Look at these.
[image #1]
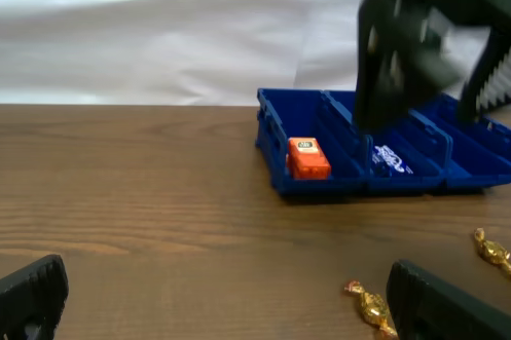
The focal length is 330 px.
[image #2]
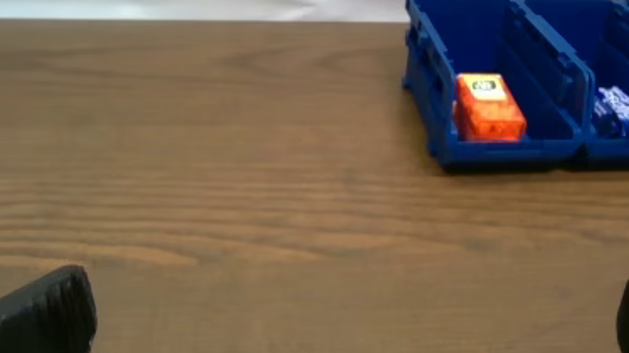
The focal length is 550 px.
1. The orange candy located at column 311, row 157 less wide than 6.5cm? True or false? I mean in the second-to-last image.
True
